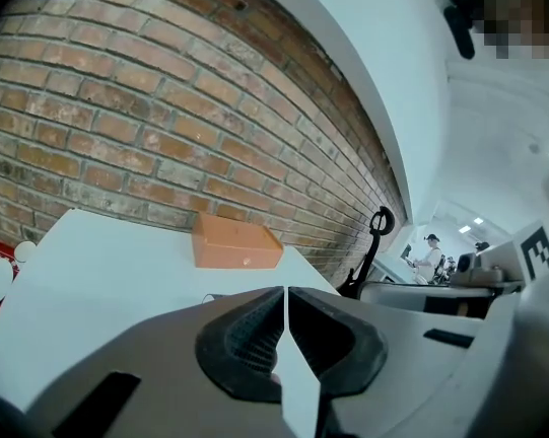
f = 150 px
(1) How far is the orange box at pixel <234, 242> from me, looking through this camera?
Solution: Approx. 0.373 m
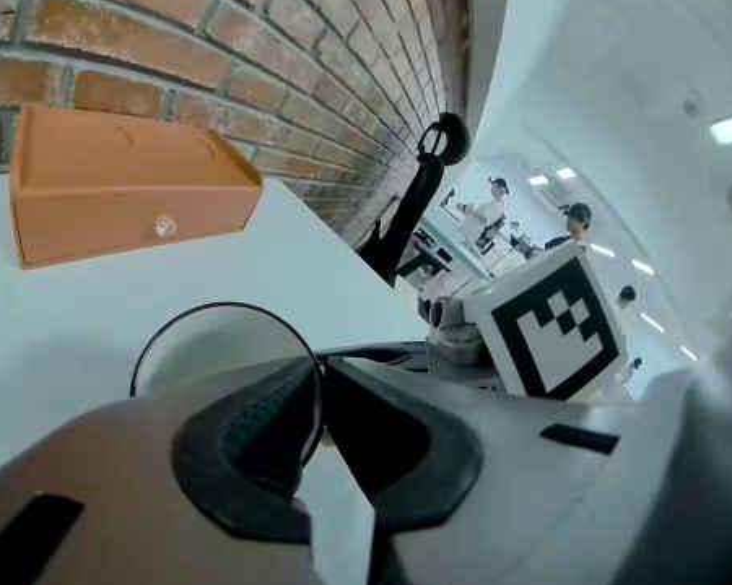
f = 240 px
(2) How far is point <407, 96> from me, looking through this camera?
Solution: Approx. 0.611 m
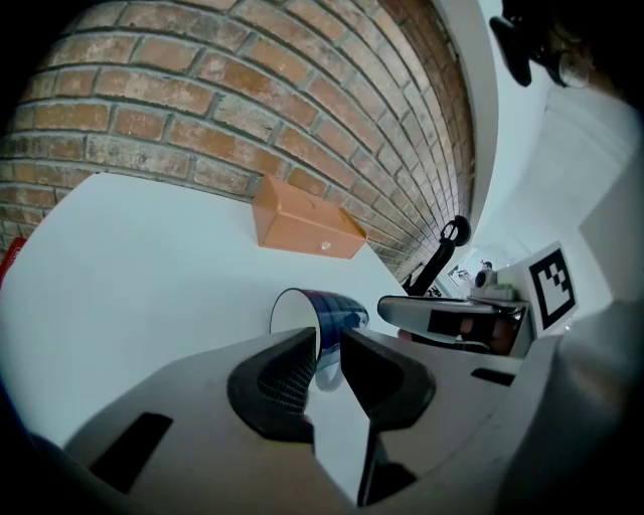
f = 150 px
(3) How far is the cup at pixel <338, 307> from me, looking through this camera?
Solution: Approx. 0.125 m
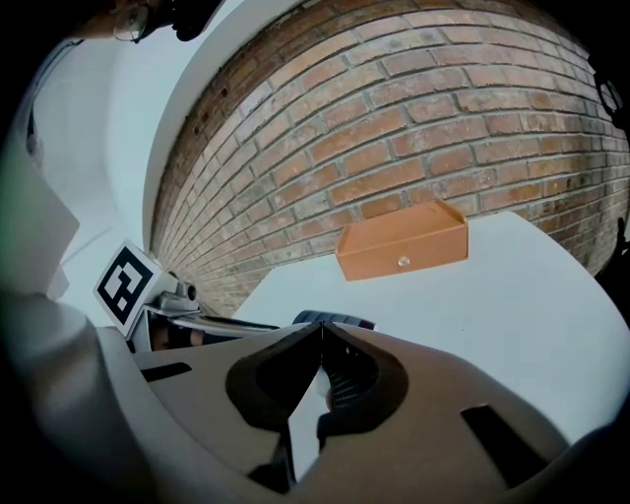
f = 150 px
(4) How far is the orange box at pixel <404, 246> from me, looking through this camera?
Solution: Approx. 0.230 m
